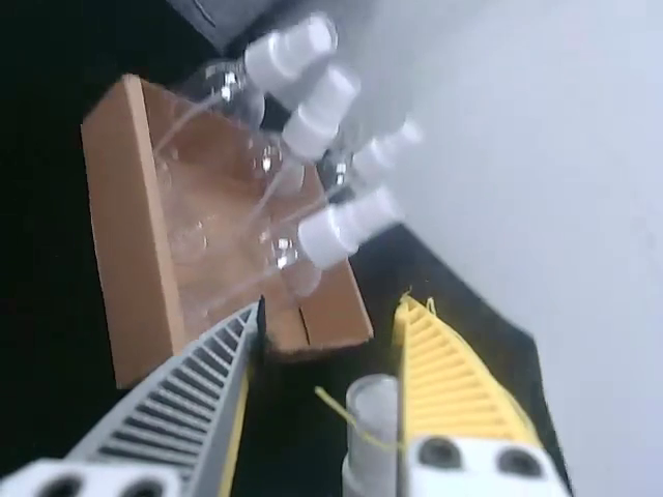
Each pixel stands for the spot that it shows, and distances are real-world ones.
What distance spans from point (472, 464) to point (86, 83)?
1.119ft

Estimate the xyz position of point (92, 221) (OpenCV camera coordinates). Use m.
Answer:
(-0.129, -0.014, 0.269)

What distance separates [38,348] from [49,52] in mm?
205

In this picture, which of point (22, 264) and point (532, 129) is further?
point (532, 129)

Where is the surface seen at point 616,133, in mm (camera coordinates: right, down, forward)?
(377, -143, 599)

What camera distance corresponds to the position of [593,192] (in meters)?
0.618

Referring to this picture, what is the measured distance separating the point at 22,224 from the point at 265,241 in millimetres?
176

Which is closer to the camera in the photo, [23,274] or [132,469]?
[132,469]

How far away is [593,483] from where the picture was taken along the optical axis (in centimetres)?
64.8

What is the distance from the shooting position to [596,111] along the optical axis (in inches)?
23.95

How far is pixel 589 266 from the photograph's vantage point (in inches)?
24.78

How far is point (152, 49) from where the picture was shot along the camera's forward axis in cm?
40.0

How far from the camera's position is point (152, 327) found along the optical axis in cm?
21.8

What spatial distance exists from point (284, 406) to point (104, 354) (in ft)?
0.404

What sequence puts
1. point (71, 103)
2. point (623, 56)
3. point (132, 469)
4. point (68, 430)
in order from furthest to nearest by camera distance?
point (623, 56) > point (71, 103) > point (68, 430) > point (132, 469)

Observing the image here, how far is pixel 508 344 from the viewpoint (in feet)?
2.321

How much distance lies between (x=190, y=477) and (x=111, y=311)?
19.1 centimetres

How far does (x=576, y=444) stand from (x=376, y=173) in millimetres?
565

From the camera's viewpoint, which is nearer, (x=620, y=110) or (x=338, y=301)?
(x=338, y=301)

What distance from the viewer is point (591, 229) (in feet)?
2.048

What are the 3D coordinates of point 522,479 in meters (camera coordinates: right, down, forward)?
(0.032, 0.037, 0.074)

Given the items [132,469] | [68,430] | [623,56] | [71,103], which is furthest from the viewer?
[623,56]

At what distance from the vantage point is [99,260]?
259 mm
